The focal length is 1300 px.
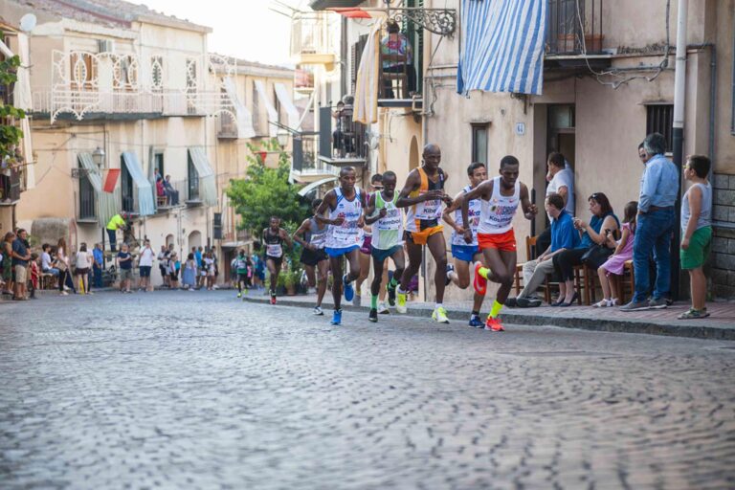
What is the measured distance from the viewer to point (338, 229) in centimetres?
1574

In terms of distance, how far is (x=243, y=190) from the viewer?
178ft

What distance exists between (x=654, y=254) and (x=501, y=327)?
270cm

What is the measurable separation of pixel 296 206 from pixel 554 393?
45.1 m

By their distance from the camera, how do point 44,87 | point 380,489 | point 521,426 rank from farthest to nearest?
1. point 44,87
2. point 521,426
3. point 380,489

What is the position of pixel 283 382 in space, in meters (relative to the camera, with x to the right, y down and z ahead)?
(-0.62, 1.02, 9.68)

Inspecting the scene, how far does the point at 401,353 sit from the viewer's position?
11242 millimetres

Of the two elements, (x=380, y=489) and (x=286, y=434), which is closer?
(x=380, y=489)

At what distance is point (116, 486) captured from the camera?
662cm

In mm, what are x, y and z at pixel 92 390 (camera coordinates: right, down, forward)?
(-2033, 1078, 9625)

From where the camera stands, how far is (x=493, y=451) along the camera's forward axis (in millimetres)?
7086

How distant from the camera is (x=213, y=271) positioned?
170ft

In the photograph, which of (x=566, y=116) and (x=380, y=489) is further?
(x=566, y=116)

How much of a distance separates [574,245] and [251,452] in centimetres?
1084

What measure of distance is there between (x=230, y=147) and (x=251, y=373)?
5326cm

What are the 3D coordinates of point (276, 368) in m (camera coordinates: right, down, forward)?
(-0.73, 1.00, 10.46)

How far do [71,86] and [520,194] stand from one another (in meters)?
39.1

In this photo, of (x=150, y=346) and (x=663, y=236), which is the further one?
(x=663, y=236)

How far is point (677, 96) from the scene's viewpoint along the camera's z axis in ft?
53.7

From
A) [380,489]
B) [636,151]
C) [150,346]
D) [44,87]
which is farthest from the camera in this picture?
[44,87]

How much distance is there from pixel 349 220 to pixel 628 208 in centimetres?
355

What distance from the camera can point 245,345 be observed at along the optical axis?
41.2 feet

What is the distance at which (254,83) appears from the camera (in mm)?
66250
